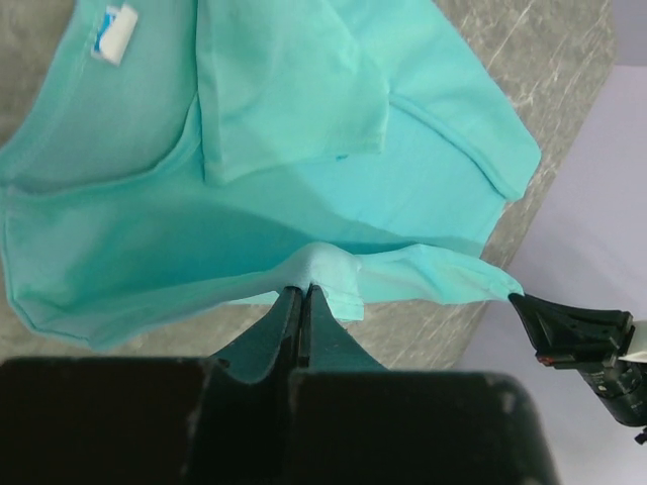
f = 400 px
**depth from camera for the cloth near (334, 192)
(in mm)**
338 millimetres

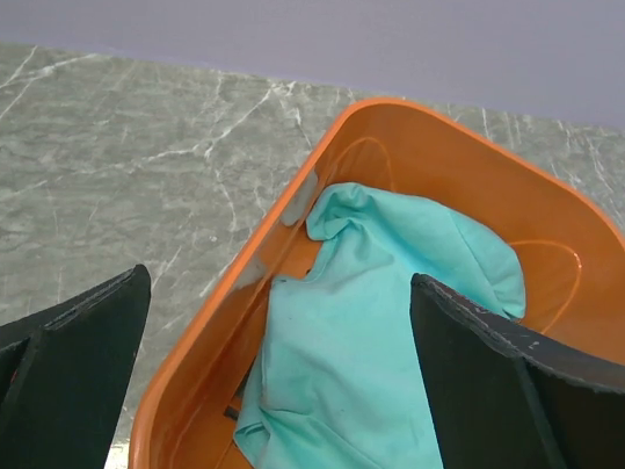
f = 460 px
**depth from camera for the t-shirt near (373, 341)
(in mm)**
370 millimetres

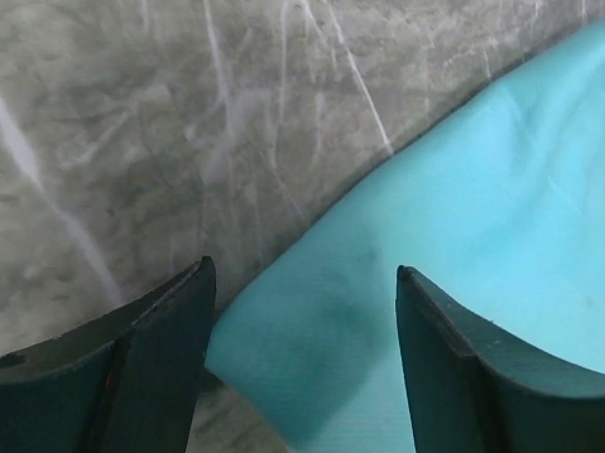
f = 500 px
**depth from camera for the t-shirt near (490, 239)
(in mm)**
187 millimetres

